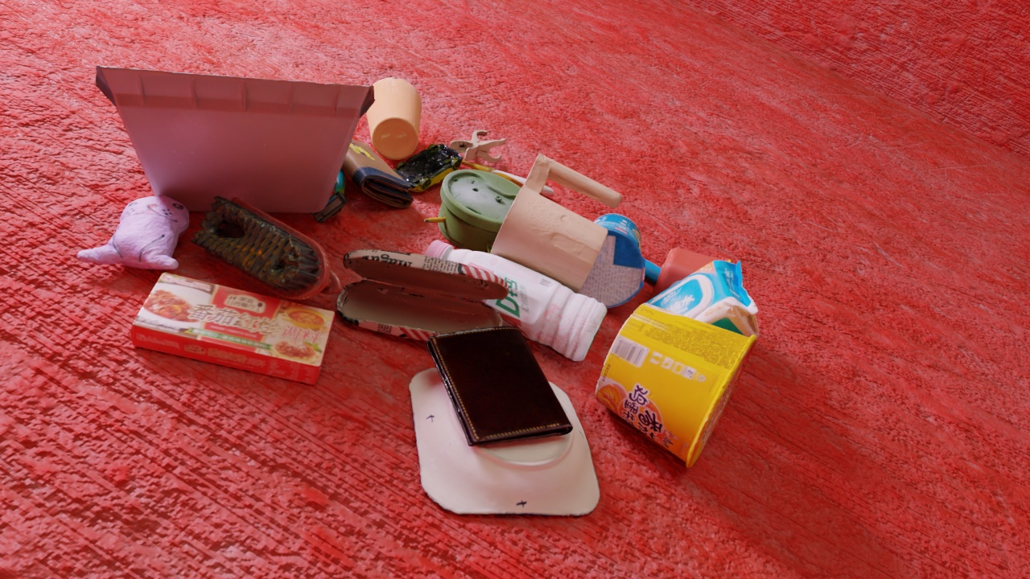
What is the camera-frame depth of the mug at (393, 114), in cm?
97.0
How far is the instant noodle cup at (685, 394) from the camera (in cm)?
70.5
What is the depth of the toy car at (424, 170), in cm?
95.9
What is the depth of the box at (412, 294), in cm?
71.2
